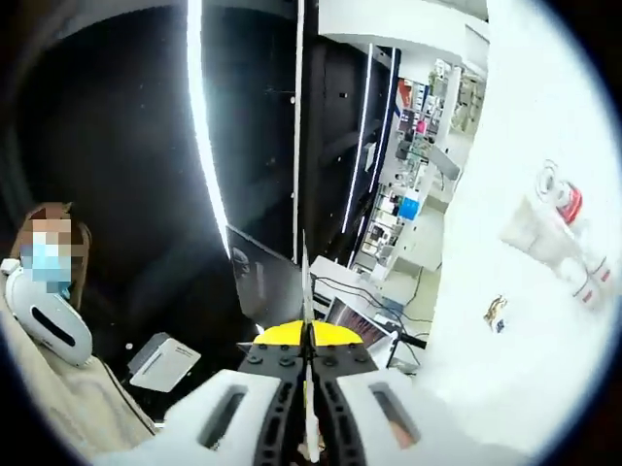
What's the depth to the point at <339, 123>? Depth: 132.6 in.
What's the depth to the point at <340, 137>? Depth: 140.5 in.
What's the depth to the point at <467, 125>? Depth: 95.5 in.
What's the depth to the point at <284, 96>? Depth: 88.0 in.
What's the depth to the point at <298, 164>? Depth: 116.3 in.
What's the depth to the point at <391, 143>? Depth: 198.3 in.
